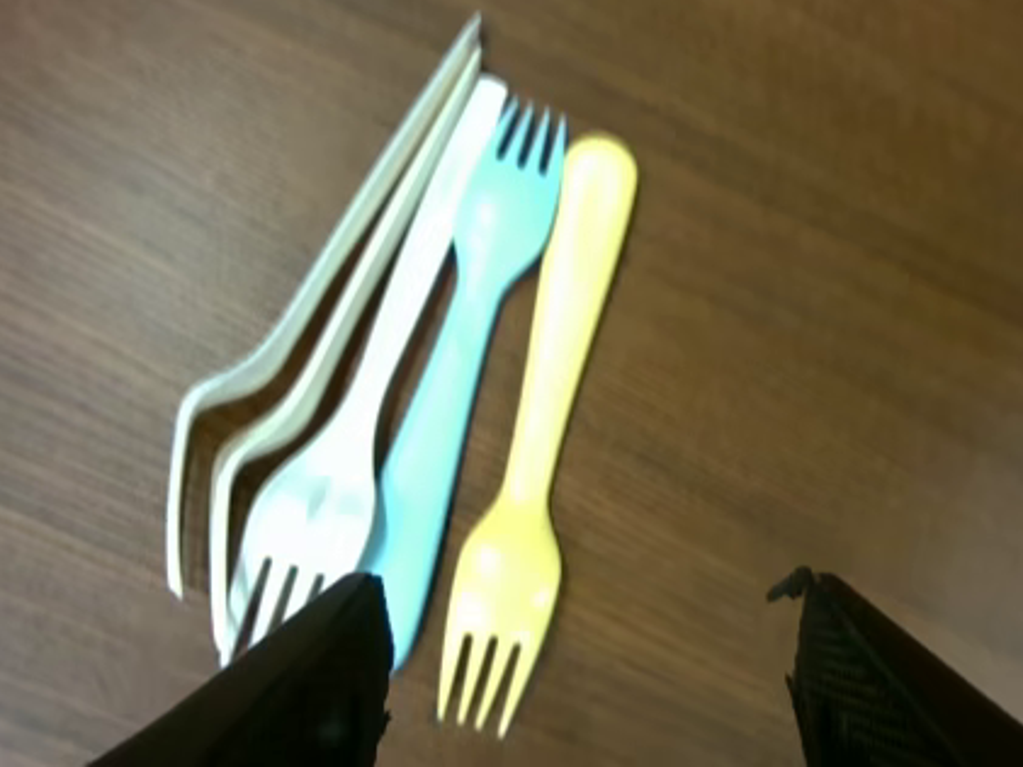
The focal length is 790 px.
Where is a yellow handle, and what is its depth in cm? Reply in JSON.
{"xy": [601, 163], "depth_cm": 22.4}
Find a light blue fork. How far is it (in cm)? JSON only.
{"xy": [509, 205], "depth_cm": 21.3}
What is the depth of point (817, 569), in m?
0.221
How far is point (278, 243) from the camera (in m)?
0.208
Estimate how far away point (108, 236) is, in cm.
20.0
